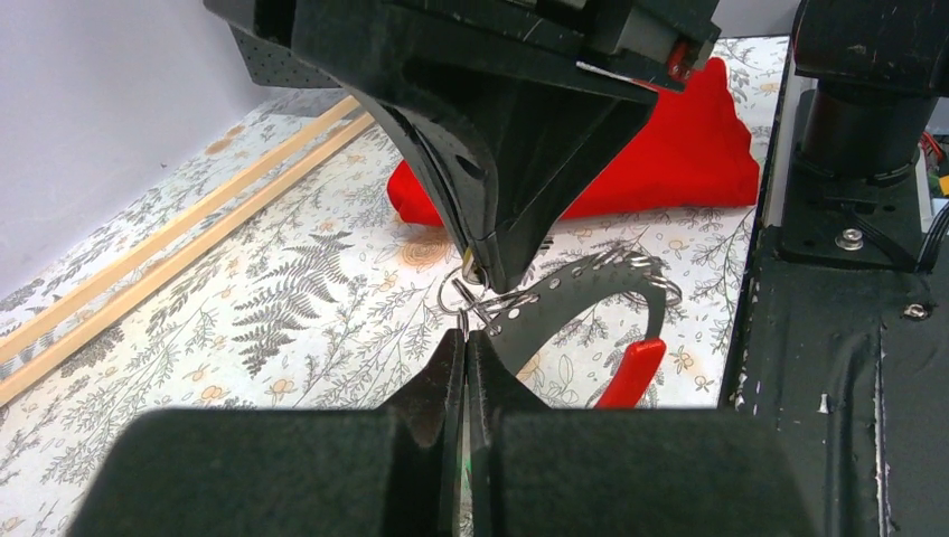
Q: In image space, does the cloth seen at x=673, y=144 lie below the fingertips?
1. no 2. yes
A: 1.
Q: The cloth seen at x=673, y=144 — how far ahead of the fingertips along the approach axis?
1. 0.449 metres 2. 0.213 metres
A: 2.
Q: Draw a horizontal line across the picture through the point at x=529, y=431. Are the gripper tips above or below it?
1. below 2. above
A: 2.
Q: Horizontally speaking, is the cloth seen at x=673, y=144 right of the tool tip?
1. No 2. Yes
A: 2.
